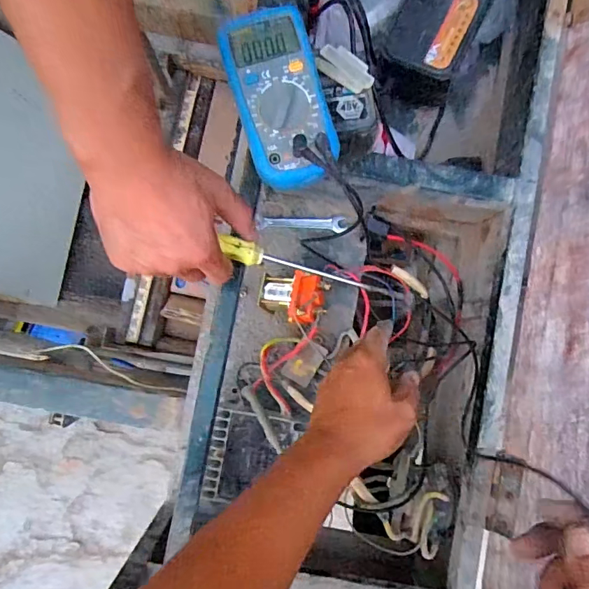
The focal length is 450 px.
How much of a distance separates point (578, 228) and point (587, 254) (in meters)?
0.027

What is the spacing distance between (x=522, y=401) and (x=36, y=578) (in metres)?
1.262

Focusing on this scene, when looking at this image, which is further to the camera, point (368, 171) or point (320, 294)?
point (320, 294)

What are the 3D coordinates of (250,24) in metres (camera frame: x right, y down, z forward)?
(-0.034, -0.213, 0.357)

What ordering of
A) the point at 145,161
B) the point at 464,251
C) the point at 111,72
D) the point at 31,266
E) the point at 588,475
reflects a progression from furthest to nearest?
the point at 31,266, the point at 464,251, the point at 588,475, the point at 145,161, the point at 111,72

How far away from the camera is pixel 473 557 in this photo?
43.3 cm

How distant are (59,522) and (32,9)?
1.229m

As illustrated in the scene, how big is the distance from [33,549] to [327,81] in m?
1.292

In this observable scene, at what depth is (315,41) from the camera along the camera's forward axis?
1.791 feet

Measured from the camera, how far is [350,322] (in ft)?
1.888

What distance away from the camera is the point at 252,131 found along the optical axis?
1.163ft

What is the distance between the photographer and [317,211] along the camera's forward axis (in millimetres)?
586

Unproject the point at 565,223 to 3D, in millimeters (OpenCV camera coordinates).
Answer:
(259, -68, 432)

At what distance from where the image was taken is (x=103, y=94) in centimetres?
27.7

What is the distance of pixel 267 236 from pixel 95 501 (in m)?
0.944

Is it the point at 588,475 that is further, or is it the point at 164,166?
the point at 588,475

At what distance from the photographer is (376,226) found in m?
0.566

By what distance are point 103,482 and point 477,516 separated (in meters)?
0.995

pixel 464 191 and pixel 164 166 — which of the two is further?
pixel 464 191

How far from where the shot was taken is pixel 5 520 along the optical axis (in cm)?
111.8

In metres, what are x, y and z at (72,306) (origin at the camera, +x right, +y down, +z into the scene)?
(-0.426, 0.022, 0.870)

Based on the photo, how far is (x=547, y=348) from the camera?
42.6 cm

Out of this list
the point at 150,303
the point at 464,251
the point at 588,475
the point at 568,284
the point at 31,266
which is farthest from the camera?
the point at 31,266
